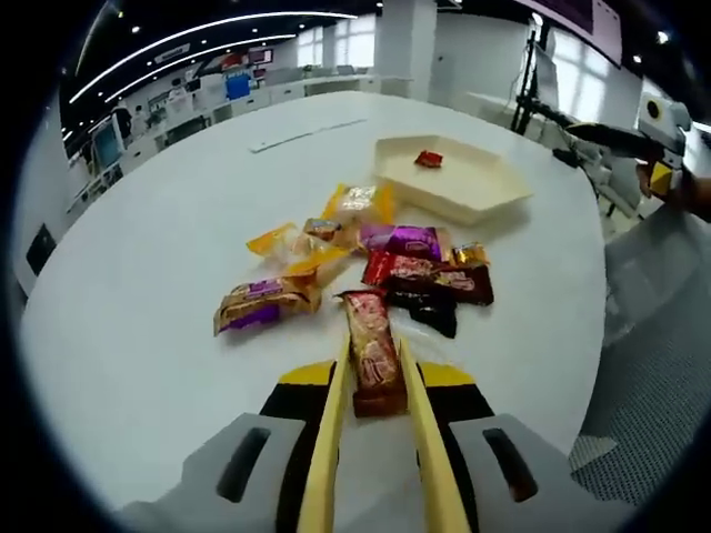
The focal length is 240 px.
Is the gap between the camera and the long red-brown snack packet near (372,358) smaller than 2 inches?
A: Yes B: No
B

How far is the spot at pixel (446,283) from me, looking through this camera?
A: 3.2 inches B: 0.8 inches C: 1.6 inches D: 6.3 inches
D

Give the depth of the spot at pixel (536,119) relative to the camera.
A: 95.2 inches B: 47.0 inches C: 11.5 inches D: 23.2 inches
B

